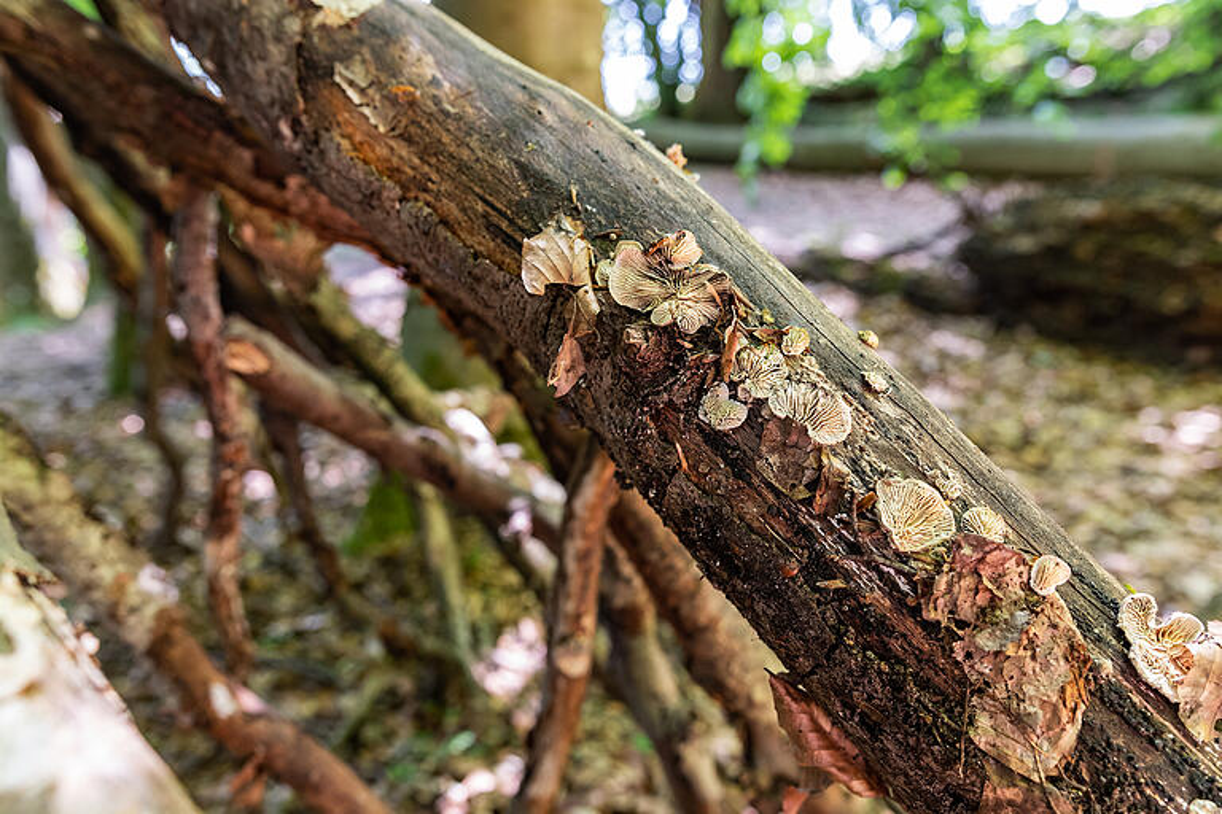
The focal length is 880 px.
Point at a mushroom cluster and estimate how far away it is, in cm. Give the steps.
Pixel: (1159, 643)
Edge pixels: (1135, 593), (1178, 700)
Size in pixels = sqrt((1178 - 1135)**2 + (700 - 593)**2) = 115 px
Physical size ~ 4.0 cm
Depth = focal length * physical size / size in pixels = 880 * 4.0 / 115 = 30.6 cm
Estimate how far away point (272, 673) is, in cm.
87.7
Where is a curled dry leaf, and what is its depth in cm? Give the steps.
Pixel: (1014, 657)
Edge pixels: (966, 536), (1055, 771)
Size in pixels = sqrt((1055 - 966)**2 + (771 - 536)**2) = 251 px
Physical size ~ 8.3 cm
Depth = focal length * physical size / size in pixels = 880 * 8.3 / 251 = 29.1 cm
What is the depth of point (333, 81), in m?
0.378
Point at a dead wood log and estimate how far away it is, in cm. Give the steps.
Pixel: (379, 430)
Edge pixels: (226, 341), (557, 538)
Size in pixels = sqrt((557 - 226)**2 + (538 - 341)**2) = 385 px
Physical size ~ 27.7 cm
Depth = focal length * physical size / size in pixels = 880 * 27.7 / 385 = 63.3 cm
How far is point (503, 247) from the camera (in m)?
0.359
